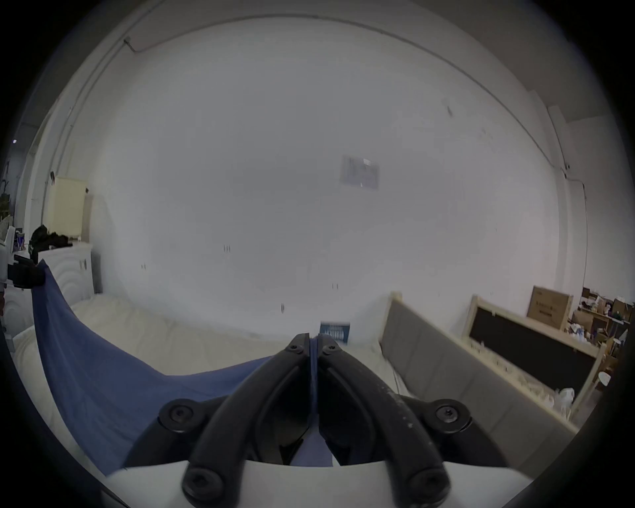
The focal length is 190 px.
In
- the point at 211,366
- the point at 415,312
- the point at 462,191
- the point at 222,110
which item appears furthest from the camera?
the point at 462,191

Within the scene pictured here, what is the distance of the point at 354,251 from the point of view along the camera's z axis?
1014 mm

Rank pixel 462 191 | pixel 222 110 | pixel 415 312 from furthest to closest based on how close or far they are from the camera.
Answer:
1. pixel 462 191
2. pixel 222 110
3. pixel 415 312

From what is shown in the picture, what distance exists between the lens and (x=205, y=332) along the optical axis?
2.818 ft

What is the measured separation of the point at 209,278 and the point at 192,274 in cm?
11.4

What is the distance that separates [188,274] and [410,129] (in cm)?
167.3

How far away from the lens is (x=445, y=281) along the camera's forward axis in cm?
110.1

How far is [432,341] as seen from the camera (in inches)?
22.17

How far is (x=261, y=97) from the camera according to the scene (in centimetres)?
85.9

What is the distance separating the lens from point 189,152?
85.6cm

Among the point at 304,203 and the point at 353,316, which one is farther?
the point at 353,316

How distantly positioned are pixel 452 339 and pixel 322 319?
0.70 meters

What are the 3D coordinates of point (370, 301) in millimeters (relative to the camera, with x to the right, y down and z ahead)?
(308, 272, 1050)

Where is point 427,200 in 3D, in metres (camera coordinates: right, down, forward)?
(0.699, -0.344, 1.033)

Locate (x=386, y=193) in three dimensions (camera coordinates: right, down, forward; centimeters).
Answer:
(39.6, -35.2, 100.2)

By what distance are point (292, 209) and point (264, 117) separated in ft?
1.96

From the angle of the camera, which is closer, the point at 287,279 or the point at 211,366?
the point at 211,366

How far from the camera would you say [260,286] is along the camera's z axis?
0.98 meters

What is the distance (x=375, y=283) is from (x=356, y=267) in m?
0.15

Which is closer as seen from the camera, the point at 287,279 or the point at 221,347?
the point at 221,347

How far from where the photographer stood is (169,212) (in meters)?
0.88

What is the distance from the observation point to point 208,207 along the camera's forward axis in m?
0.91

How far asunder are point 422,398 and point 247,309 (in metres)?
0.95
